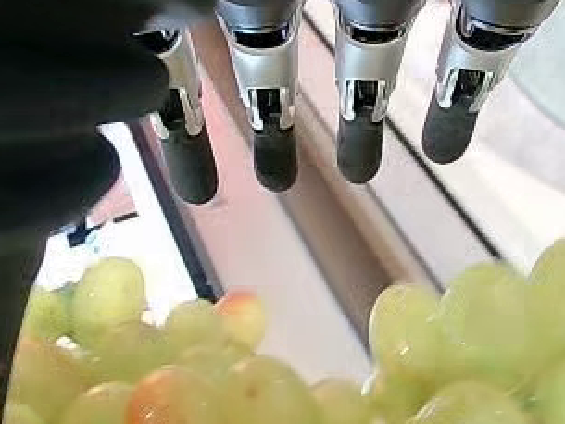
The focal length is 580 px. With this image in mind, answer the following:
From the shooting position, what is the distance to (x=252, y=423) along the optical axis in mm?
92

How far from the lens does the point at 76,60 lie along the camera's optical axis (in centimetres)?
6.2

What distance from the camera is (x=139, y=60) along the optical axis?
0.228ft

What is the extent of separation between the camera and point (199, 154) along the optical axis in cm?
16.6

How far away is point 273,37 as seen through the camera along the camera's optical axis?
0.144 metres

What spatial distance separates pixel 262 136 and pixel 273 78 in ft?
0.059

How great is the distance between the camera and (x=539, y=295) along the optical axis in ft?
0.333

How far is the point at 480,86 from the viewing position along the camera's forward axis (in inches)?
6.31

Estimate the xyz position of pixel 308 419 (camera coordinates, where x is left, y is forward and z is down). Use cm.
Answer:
(-0.4, 9.3, 3.5)

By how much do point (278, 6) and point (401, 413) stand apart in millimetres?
79

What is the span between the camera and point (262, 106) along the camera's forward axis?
0.533 ft

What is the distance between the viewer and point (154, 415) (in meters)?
0.092

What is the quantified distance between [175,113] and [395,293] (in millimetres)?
72

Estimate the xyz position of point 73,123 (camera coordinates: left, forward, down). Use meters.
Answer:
(0.021, 0.063, -0.008)

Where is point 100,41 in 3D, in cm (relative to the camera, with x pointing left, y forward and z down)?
(1.8, 6.4, -1.7)

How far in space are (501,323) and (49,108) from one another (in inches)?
3.10

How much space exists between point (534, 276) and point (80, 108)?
8.6cm
